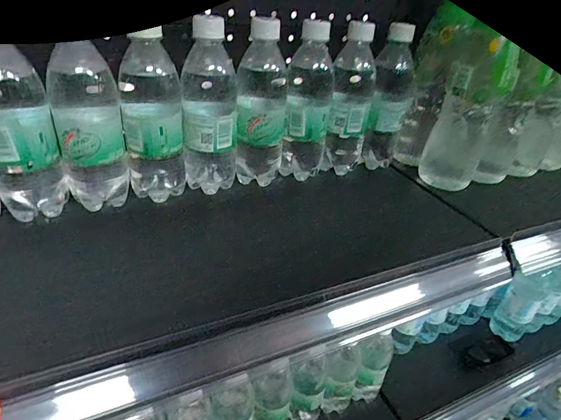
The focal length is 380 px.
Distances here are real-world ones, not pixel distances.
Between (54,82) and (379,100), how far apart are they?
36.3cm

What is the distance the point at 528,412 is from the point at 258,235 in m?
1.099

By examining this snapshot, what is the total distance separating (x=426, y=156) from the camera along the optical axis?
0.532 m

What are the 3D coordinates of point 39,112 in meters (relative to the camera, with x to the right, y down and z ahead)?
(-0.215, -0.087, 0.341)

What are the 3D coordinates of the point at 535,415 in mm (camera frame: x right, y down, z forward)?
(733, 589, 1099)

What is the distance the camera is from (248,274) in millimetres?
540

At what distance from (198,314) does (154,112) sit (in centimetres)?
28.5

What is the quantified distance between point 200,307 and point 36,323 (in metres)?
0.192

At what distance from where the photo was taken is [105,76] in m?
0.361

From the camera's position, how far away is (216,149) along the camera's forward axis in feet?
1.391

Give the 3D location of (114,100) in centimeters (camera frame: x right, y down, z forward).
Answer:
(-16.1, -10.6, 37.1)

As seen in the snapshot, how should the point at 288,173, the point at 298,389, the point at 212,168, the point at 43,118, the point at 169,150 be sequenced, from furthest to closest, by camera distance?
the point at 298,389, the point at 288,173, the point at 212,168, the point at 169,150, the point at 43,118

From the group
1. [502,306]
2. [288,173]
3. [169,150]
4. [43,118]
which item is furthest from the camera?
[502,306]

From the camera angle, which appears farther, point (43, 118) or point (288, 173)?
point (288, 173)

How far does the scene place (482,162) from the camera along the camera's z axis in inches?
22.21

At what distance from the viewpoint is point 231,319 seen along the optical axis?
0.544 meters

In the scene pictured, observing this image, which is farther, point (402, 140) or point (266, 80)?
point (402, 140)

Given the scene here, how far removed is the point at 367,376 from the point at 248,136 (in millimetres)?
437

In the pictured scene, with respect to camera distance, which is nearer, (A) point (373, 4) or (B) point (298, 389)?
(A) point (373, 4)

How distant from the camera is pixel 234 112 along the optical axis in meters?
0.430

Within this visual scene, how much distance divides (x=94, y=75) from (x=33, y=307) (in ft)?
0.884

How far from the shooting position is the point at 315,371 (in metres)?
0.573

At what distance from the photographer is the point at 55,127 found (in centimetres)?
36.2
